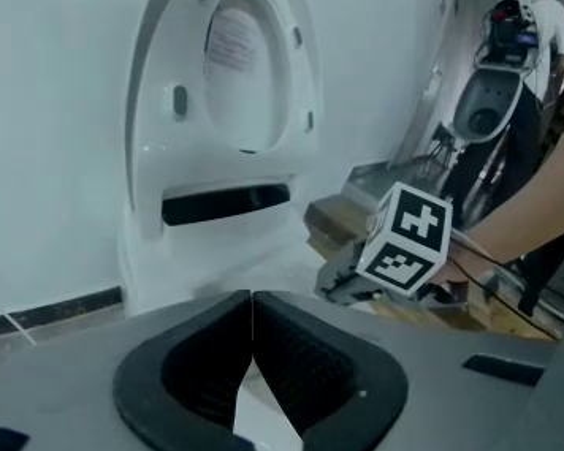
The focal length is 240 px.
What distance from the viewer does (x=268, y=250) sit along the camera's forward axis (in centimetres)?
49.9

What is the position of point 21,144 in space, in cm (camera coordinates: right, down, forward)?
(-45.0, -11.7, 25.5)

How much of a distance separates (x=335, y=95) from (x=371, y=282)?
82.7 cm

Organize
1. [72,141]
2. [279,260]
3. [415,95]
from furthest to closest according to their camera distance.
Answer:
[415,95] → [279,260] → [72,141]

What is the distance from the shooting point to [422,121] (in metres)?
2.324

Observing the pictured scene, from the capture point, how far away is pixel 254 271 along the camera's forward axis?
1.914ft

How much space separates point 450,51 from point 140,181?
3254 mm

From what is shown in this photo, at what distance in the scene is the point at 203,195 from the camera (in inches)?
15.08

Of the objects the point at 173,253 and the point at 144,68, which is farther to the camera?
the point at 173,253

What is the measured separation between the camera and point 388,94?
127.8cm

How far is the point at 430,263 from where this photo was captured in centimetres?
21.0

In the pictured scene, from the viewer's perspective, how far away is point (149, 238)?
324 millimetres

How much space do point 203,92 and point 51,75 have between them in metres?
0.278

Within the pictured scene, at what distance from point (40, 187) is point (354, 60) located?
1116 mm

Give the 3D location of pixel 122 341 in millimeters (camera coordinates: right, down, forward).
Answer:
(-50, 40, 67)

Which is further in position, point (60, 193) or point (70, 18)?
point (60, 193)

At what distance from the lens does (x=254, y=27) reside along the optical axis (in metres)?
0.370

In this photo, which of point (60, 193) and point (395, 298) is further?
point (60, 193)

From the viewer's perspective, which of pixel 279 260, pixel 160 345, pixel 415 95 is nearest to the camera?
pixel 160 345

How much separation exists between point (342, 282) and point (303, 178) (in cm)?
28.4

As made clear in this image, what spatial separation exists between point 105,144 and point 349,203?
1.312 metres

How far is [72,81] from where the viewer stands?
0.861ft

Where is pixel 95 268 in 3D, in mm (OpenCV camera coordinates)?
(-485, 136, 533)
